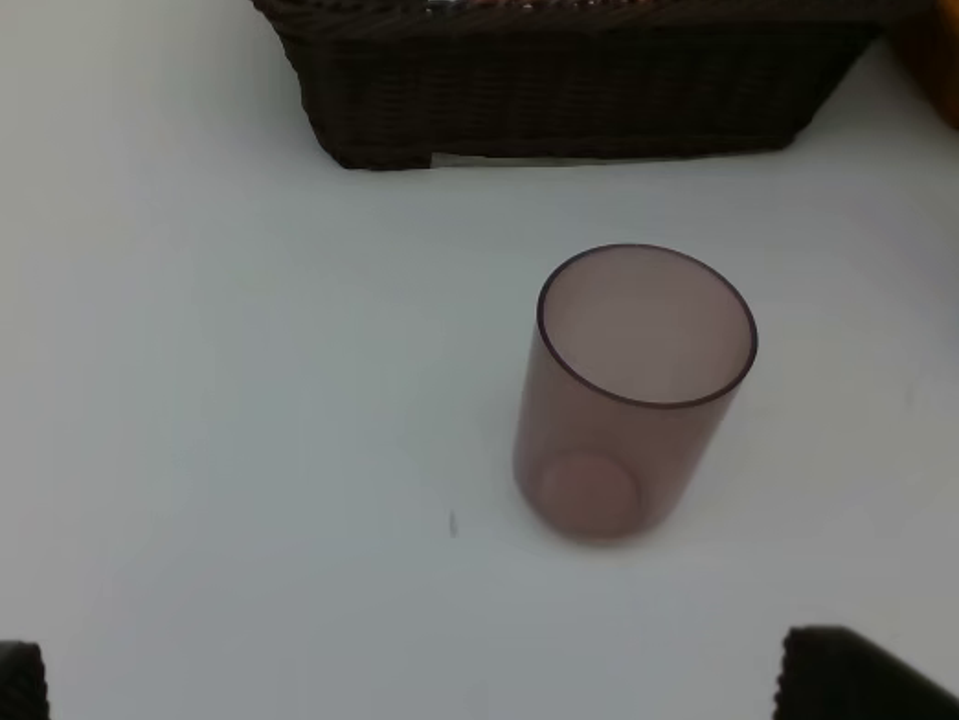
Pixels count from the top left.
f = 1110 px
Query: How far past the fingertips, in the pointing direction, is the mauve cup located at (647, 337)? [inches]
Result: 10.4
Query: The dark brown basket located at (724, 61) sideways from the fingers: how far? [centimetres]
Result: right by 14.8
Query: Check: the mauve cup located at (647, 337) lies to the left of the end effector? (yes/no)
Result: no
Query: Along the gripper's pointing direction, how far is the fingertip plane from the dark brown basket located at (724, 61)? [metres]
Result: 0.402
